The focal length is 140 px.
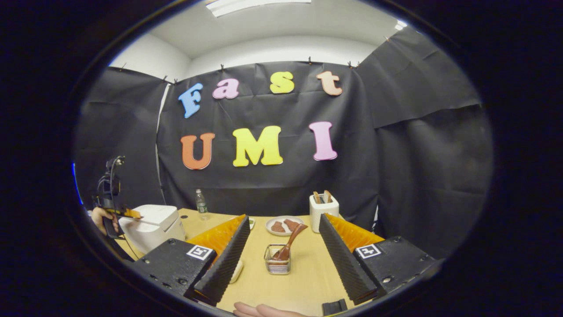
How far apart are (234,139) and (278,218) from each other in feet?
2.198

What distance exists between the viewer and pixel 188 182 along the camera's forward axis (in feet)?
2.848

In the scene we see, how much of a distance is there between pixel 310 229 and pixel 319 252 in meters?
0.201

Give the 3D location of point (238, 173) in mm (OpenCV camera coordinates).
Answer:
(-311, 95, 942)

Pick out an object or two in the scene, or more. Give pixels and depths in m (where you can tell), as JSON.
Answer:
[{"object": "chopstick holder", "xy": [277, 265], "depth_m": 0.296}, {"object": "bench", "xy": [304, 282]}, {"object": "rice cooker", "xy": [154, 227]}]

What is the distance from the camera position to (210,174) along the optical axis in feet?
3.022

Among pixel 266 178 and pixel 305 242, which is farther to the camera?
pixel 266 178

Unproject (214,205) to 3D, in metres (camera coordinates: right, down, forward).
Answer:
(-0.507, 0.374, 0.907)

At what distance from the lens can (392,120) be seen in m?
0.714

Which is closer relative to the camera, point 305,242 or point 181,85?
point 305,242

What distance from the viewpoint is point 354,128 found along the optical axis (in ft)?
3.102

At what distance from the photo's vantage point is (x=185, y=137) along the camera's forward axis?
2.928 feet

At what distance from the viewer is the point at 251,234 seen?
0.595 metres

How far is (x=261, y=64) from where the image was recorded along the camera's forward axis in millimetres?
990

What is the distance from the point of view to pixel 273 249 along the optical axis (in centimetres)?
37.4

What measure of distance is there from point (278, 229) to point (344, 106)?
1.045 m

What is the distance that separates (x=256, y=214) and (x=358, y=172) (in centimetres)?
80.6
